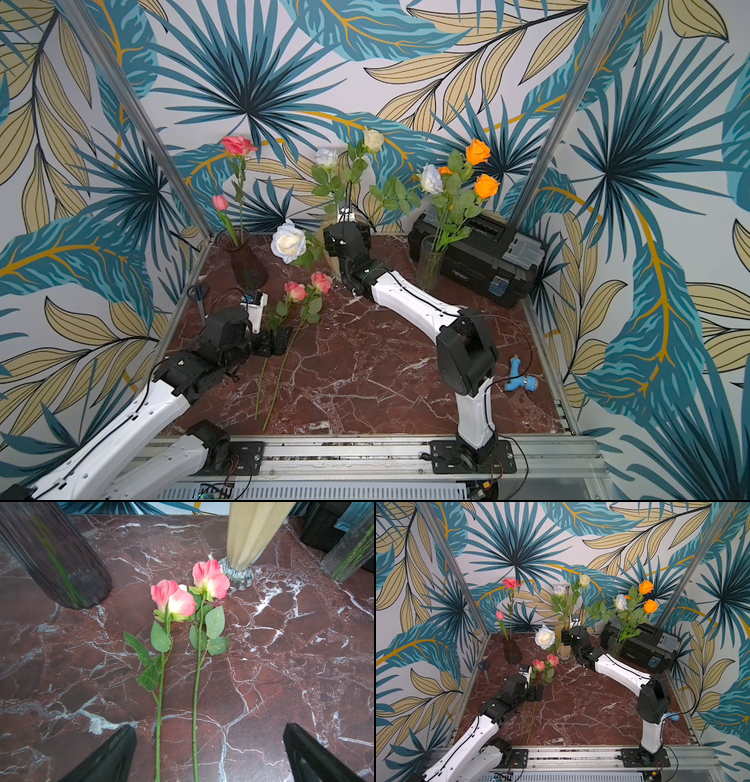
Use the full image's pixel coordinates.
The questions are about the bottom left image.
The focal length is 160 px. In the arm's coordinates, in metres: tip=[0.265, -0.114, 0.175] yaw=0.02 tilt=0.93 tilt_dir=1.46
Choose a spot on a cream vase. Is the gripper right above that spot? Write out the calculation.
Cream vase: pixel (250, 533)
Spot straight below the gripper: (191, 725)
Error right in the image ≈ 0.072 m
Error up in the image ≈ 0.255 m
Image right, in the arm's axes = (cos(yaw), sin(yaw)) = (cos(0.02), sin(0.02)) = (1.000, 0.020)
Image up, in the arm's axes = (-sin(yaw), cos(yaw)) = (-0.020, 1.000)
Move = error right * image right + error up * image up = 0.072 * (1.000, 0.020) + 0.255 * (-0.020, 1.000) = (0.067, 0.256) m
Target = tip + move = (0.265, -0.114) + (0.067, 0.256) = (0.332, 0.142) m
Length of the move = sqrt(0.067^2 + 0.256^2) = 0.265 m
Lined up (within 0.02 m)? 0.265 >= 0.02, so no
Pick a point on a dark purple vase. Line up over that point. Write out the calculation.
Dark purple vase: pixel (46, 550)
Spot straight below the gripper: (191, 725)
Error right in the image ≈ -0.203 m
Error up in the image ≈ 0.192 m
Image right, in the arm's axes = (cos(yaw), sin(yaw)) = (cos(0.02), sin(0.02)) = (1.000, 0.020)
Image up, in the arm's axes = (-sin(yaw), cos(yaw)) = (-0.020, 1.000)
Move = error right * image right + error up * image up = -0.203 * (1.000, 0.020) + 0.192 * (-0.020, 1.000) = (-0.207, 0.188) m
Target = tip + move = (0.265, -0.114) + (-0.207, 0.188) = (0.058, 0.074) m
Length of the move = sqrt((-0.207)^2 + 0.188^2) = 0.280 m
Already lined up (within 0.02 m)? 0.280 >= 0.02, so no
